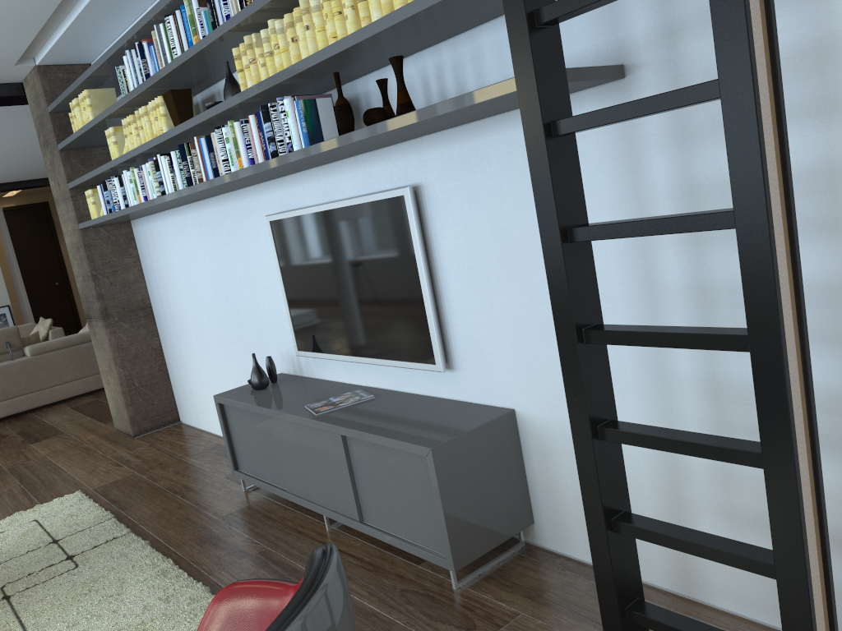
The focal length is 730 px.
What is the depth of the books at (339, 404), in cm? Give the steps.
Edge pixels: (309, 410), (369, 393)
Actual size ≈ 30.7 cm
Apparent size = √((369 - 309)² + (410 - 393)²) = 62 px
Depth = focal length × actual size / apparent size = 730 × 30.7 / 62 = 361.5 cm
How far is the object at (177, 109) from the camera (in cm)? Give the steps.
Edge pixels: (169, 89), (183, 122)
Actual size ≈ 19.6 cm
Apparent size = √((183 - 169)² + (122 - 89)²) = 36 px
Depth = focal length × actual size / apparent size = 730 × 19.6 / 36 = 397.4 cm
